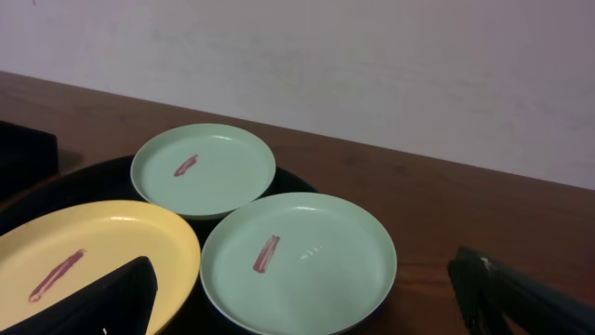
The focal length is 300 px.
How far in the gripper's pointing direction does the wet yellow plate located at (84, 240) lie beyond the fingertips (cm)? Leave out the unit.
16.9

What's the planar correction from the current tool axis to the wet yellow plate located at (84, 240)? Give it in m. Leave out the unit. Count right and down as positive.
[-0.213, 0.122]

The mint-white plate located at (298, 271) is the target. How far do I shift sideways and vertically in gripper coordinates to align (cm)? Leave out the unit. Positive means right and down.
[0.3, 14.7]

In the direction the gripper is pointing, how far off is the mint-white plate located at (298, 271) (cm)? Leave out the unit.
15.7

